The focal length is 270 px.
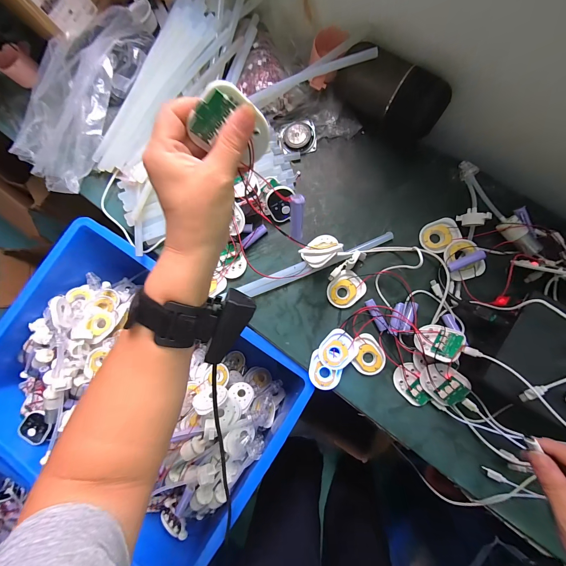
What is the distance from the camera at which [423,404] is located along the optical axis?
0.390 m

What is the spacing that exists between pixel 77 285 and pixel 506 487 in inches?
32.55

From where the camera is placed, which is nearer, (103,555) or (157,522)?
(103,555)

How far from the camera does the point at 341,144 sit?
0.456m

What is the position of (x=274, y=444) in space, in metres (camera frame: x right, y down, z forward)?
(-0.013, 0.257, 0.431)

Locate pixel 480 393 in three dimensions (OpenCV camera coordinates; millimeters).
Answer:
(272, 152, 373)

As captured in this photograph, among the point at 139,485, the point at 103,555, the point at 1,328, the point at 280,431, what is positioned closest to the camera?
the point at 103,555

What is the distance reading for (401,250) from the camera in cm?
41.4

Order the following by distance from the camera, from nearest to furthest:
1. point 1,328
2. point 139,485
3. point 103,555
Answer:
1. point 103,555
2. point 139,485
3. point 1,328

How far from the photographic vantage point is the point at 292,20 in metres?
0.430

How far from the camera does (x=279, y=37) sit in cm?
45.6

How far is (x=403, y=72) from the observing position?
1.237 feet

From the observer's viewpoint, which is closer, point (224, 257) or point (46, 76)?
point (224, 257)

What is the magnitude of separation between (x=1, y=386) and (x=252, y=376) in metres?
0.505

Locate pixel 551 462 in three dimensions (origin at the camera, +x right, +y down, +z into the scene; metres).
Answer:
(0.232, 0.155, 0.234)

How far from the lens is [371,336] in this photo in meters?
0.413

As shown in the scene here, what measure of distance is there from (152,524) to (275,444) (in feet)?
0.889

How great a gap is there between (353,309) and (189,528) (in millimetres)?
483

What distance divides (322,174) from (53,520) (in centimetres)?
48.6

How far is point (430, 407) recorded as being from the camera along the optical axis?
0.389 m

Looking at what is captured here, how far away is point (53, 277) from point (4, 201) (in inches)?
30.81

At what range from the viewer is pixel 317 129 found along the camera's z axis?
458 millimetres
